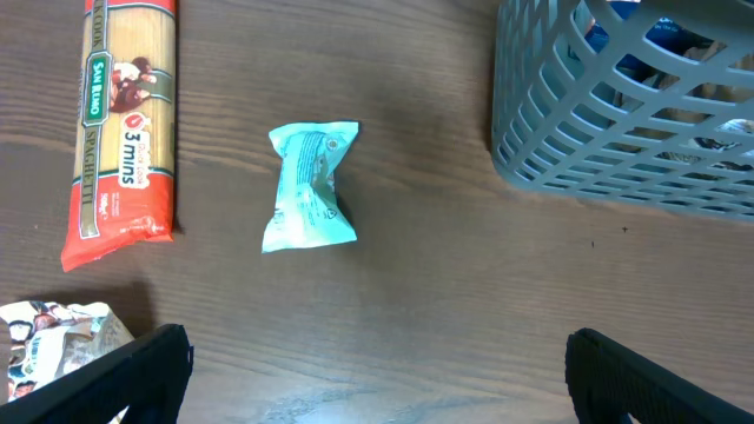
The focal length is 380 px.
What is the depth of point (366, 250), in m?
0.357
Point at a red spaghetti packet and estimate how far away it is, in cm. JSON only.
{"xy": [127, 118], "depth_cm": 34.7}
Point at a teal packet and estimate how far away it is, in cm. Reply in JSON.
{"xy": [309, 187], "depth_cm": 31.5}
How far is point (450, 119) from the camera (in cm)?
39.9
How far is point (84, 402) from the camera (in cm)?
6.4
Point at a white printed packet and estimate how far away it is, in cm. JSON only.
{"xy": [47, 342], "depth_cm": 29.6}
